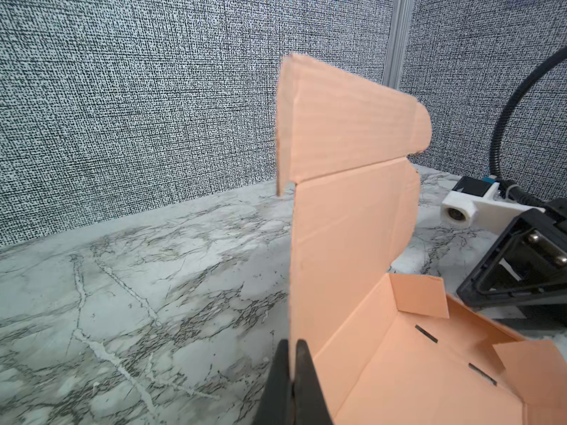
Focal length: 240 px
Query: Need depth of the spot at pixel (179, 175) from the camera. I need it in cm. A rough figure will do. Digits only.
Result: 51
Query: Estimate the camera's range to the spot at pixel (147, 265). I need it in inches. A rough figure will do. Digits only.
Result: 13
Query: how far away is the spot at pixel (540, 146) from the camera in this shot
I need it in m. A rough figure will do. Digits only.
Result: 0.50
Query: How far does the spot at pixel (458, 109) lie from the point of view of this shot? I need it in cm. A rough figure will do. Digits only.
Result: 61
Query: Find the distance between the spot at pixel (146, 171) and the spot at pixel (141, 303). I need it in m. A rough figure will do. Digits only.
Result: 0.29
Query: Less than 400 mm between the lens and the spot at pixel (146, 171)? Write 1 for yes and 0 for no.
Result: 0
